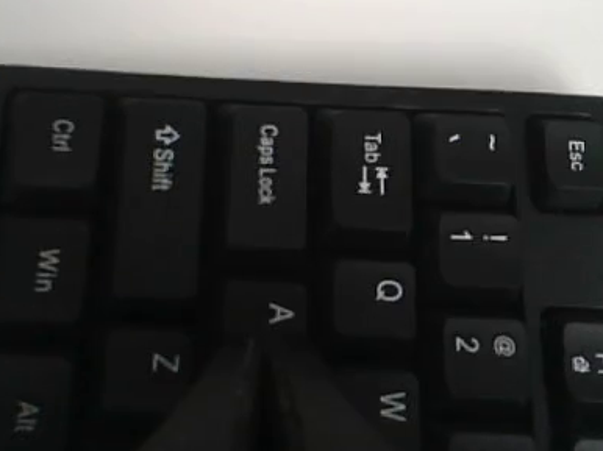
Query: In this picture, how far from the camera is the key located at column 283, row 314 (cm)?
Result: Approx. 13.0 cm.
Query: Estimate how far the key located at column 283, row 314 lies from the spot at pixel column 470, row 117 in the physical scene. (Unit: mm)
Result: Approx. 51 mm.
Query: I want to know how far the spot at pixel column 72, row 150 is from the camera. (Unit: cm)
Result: Approx. 13.5 cm.
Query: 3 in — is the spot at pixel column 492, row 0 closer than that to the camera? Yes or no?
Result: No.
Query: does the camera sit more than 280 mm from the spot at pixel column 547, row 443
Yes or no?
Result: No.
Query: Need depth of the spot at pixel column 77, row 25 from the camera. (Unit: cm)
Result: Approx. 16.0 cm.
